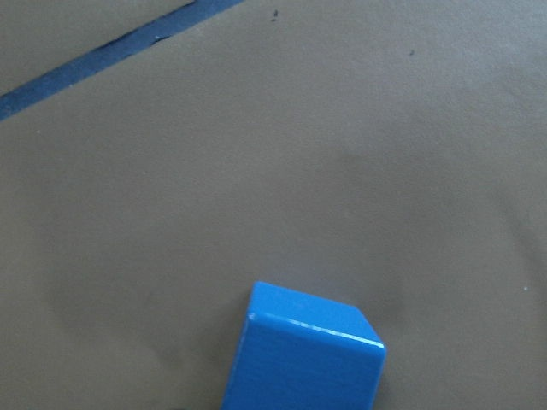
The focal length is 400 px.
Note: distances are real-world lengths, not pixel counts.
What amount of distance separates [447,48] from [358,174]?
7.1 cm

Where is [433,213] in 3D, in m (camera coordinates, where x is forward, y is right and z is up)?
(0.183, 0.074, -0.004)

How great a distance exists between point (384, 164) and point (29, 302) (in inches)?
6.97

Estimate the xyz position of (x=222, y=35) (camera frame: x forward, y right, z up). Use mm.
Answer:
(181, -24, 77)

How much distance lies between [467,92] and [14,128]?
210mm

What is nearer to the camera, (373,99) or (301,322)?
(301,322)

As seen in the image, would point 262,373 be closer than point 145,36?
Yes

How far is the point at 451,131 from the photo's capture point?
0.598ft

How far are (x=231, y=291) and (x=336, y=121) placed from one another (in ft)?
0.30

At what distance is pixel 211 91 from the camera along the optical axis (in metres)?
0.18

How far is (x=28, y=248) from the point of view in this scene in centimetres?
18.3

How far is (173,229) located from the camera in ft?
0.60

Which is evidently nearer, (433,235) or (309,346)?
(309,346)

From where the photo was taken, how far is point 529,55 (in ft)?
0.60

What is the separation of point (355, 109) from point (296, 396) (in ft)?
0.40

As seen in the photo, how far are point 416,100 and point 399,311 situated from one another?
0.322 ft

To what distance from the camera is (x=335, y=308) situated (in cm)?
16.9

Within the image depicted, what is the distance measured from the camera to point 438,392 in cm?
18.5

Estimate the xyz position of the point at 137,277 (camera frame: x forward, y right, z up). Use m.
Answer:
(0.184, -0.064, -0.034)

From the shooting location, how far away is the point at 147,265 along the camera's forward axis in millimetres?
183

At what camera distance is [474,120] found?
0.18 m
